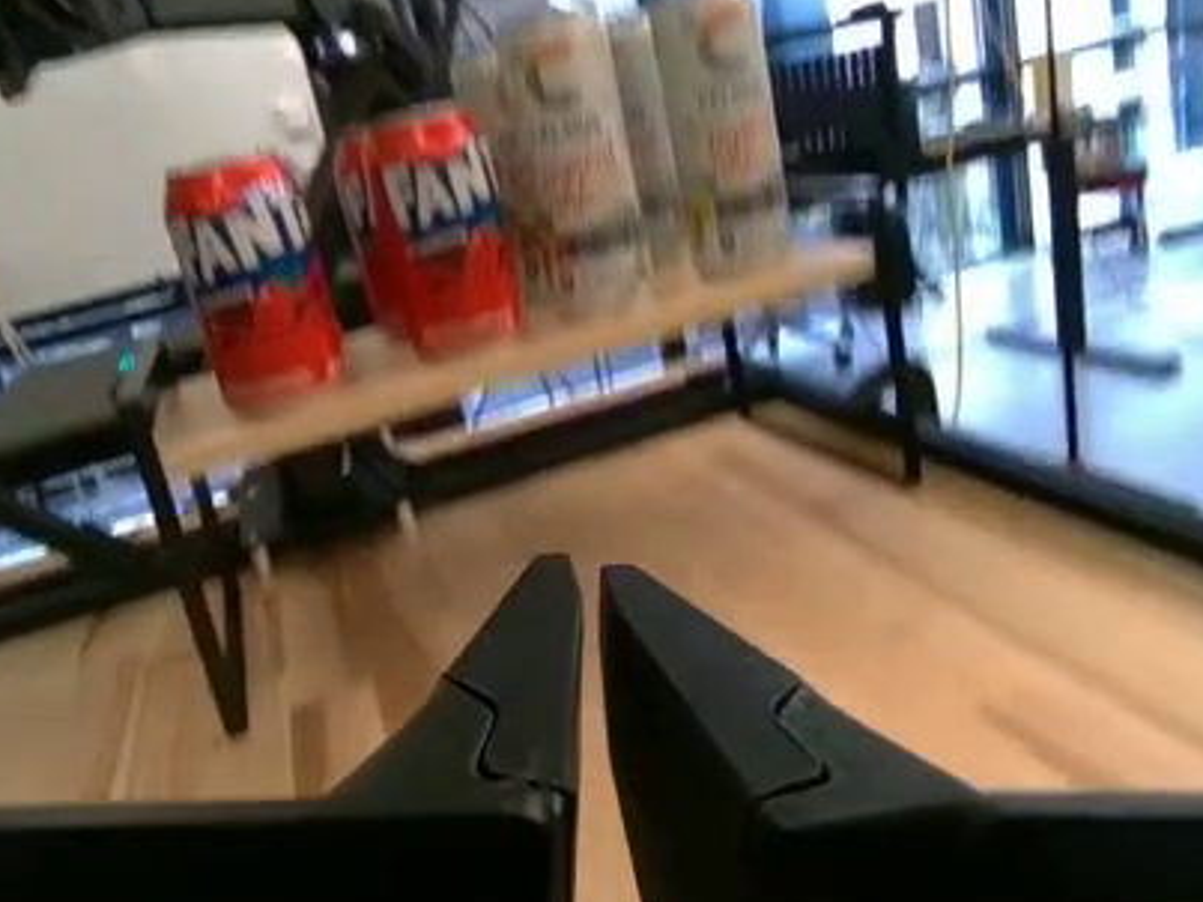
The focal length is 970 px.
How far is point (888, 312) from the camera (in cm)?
55.5
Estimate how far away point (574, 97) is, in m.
0.48
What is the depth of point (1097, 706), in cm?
36.3
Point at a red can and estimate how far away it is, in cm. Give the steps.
Position in the image: (237, 207)
Edges: (219, 161), (289, 399)
Apparent span = √((289 − 219)² + (399 − 161)²) = 248 px
Real span ≈ 11.5 cm
Distance = focal length × real span / apparent span = 970 × 11.5 / 248 = 45.0 cm
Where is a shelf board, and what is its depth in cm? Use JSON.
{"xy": [395, 386], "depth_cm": 48.0}
